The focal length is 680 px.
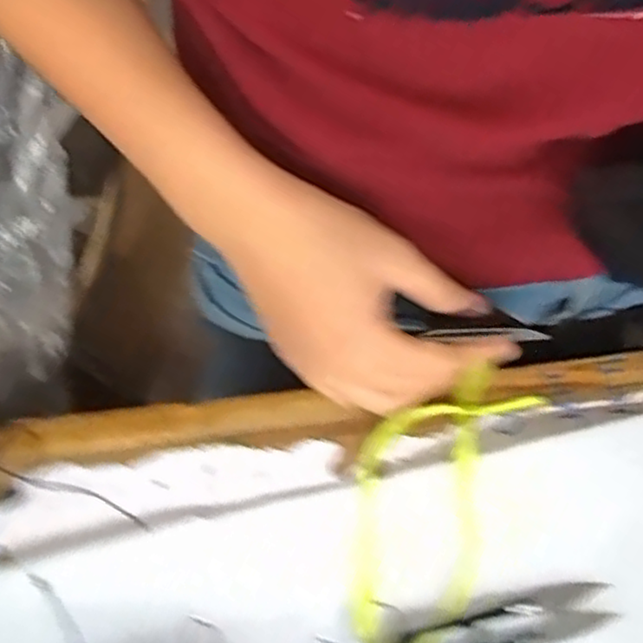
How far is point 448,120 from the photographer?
0.283 metres

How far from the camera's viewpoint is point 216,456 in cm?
35.1

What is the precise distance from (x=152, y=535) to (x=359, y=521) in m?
0.098

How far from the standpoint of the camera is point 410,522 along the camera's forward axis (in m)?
0.338

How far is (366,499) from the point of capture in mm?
340

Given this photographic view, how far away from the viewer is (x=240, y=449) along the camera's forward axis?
1.156ft

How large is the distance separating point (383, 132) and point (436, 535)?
192mm

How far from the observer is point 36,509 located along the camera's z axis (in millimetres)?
343

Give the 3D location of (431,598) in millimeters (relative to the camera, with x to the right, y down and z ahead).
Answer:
(52, 127, 331)

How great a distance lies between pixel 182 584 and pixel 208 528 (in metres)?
0.026

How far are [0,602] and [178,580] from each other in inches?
3.16

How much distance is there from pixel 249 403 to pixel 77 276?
24.8 centimetres

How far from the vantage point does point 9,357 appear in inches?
20.61

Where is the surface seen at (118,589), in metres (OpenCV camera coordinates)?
(-0.093, 0.121, 0.325)

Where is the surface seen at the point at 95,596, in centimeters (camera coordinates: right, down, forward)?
(-10.3, 12.3, 32.4)

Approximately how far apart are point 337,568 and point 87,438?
0.140 metres

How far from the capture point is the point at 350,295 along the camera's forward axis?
295 millimetres

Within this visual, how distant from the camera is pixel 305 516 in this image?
339mm
